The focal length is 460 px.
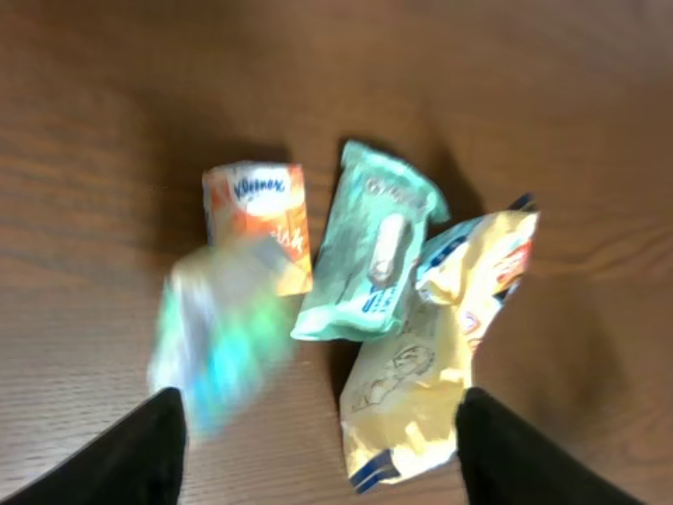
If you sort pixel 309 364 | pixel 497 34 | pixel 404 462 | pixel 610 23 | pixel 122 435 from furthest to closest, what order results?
1. pixel 610 23
2. pixel 497 34
3. pixel 309 364
4. pixel 404 462
5. pixel 122 435

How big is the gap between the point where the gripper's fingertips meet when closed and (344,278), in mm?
171

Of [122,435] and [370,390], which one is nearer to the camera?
[122,435]

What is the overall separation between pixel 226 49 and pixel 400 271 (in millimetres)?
161

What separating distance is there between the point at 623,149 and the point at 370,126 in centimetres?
29.6

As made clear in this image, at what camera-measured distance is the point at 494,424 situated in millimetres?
76

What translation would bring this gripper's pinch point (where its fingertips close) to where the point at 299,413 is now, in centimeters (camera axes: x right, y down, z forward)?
(-2.0, 7.1, 20.2)

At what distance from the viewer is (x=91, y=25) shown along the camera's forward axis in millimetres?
217

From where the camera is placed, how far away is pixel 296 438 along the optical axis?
0.977ft

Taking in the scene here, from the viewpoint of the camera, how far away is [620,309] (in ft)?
1.561

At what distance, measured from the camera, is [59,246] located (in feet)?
0.718

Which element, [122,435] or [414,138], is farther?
[414,138]

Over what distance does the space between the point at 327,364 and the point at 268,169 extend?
0.138 meters

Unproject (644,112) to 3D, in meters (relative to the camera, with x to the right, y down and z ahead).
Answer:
(0.306, -0.139, 0.463)

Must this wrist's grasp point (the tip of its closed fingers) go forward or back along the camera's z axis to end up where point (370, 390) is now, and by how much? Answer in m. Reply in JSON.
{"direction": "forward", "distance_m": 0.174}

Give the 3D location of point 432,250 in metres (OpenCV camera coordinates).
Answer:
(0.058, -0.001, 0.279)

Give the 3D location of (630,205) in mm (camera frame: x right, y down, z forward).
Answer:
(294, -47, 467)

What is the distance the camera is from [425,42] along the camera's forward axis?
1.049ft

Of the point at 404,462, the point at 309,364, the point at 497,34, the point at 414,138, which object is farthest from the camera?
the point at 497,34

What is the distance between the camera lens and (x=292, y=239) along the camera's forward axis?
25.1 centimetres

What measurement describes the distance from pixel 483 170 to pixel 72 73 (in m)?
0.283

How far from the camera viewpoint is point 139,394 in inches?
9.64

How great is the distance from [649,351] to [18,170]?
0.603 metres

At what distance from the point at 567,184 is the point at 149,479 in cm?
42.5

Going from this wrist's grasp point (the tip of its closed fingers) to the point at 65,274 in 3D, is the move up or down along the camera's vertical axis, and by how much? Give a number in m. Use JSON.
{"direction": "up", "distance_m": 0.023}

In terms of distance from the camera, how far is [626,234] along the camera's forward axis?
0.469 meters

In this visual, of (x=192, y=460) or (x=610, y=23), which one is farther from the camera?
(x=610, y=23)
